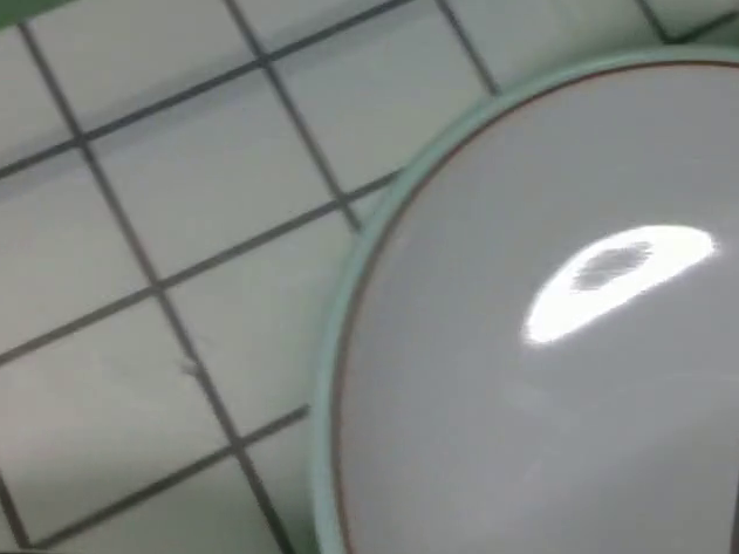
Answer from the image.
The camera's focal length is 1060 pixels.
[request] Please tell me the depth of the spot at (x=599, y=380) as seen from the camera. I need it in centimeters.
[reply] 23.0 centimeters
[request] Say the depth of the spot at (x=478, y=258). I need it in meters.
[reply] 0.226 meters
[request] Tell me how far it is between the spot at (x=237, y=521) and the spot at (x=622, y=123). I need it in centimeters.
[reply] 12.0 centimeters
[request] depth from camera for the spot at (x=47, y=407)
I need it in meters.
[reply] 0.226 meters
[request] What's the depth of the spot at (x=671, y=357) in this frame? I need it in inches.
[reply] 9.1 inches
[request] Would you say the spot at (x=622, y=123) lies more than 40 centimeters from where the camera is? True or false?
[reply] False
